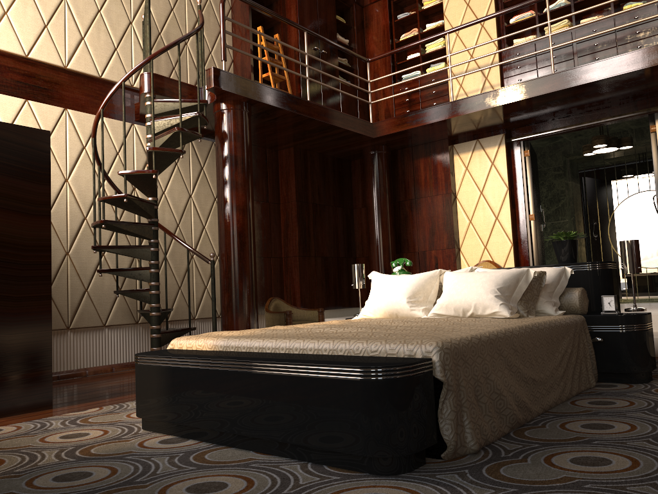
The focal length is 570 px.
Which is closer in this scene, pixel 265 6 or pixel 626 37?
pixel 626 37

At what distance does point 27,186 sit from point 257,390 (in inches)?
78.5

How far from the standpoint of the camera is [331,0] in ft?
22.4

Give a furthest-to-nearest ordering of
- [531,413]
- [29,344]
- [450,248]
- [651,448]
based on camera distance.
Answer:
[450,248], [29,344], [531,413], [651,448]

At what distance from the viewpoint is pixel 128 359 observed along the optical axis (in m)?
4.84

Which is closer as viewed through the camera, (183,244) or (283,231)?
(183,244)

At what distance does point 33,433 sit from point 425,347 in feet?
5.89

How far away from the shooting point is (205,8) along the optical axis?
584 cm

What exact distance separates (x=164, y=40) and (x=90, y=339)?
2.84 m

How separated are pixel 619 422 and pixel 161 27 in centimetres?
501

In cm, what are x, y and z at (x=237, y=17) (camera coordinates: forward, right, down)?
(607, -97, -244)

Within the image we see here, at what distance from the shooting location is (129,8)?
16.9 ft

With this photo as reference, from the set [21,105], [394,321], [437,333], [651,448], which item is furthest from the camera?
[21,105]

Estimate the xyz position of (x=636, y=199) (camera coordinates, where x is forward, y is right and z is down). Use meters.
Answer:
(6.90, 3.73, -0.58)

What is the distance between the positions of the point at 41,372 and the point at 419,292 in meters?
2.12

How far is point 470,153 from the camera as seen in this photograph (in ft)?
20.4

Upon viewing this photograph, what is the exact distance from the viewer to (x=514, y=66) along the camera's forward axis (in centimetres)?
601

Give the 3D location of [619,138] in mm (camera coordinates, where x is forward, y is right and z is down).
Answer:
(6133, 3122, -1165)

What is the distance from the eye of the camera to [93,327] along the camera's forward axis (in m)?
4.63

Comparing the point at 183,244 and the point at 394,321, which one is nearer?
the point at 394,321

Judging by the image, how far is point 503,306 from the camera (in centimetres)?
286

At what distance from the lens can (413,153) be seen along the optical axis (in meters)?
6.58

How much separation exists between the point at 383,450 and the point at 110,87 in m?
4.44
